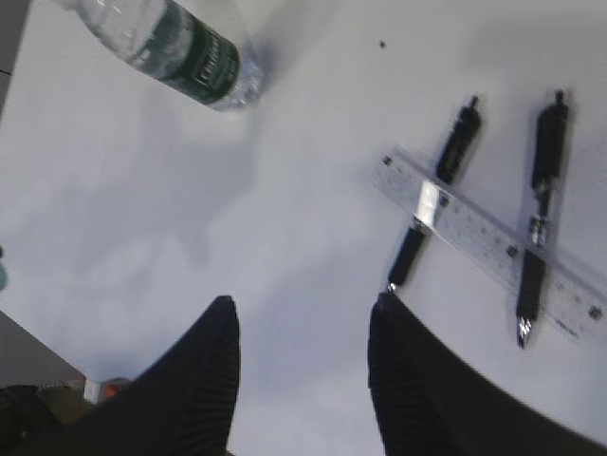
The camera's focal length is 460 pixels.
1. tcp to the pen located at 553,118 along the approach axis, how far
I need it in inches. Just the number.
6.6
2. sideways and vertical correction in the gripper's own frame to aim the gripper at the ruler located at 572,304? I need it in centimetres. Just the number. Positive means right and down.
(14.7, 7.6)
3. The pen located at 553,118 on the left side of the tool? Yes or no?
No.
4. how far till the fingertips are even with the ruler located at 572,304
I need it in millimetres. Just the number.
104
